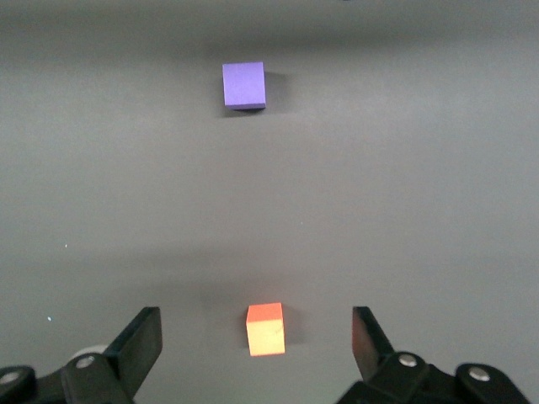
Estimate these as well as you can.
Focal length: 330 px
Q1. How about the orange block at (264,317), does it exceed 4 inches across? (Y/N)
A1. N

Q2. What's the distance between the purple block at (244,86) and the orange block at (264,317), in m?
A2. 0.382 meters

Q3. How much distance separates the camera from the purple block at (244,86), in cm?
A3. 48.9 centimeters

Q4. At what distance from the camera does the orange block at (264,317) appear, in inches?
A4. 22.1 inches

